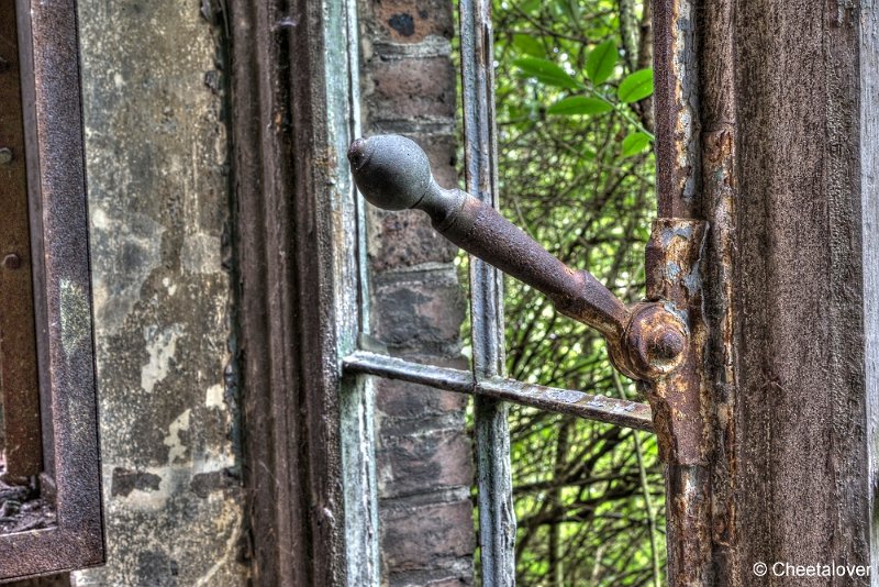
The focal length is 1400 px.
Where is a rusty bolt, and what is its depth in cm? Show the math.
Position in the image: (655, 340)
Endpoints: (655, 302), (655, 377)
Size in pixels = 377 - 302 = 75 px
True size ≈ 2.7 cm
Depth = focal length · true size / size in pixels = 1400 · 2.7 / 75 = 50.4 cm
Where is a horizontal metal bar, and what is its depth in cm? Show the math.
Position in the image: (504, 390)
Endpoints: (344, 360), (652, 421)
Size in pixels = √((652 - 344)² + (421 - 360)²) = 314 px
True size ≈ 15.1 cm
Depth = focal length · true size / size in pixels = 1400 · 15.1 / 314 = 67.3 cm
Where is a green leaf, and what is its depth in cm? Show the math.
Position in the image: (546, 73)
Endpoints: (514, 61), (580, 87)
Size in pixels = √((580 - 514)² + (87 - 61)²) = 71 px
True size ≈ 5.2 cm
Depth = focal length · true size / size in pixels = 1400 · 5.2 / 71 = 102.5 cm
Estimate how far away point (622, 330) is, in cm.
50.6
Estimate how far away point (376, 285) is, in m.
0.892
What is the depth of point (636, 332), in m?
0.501
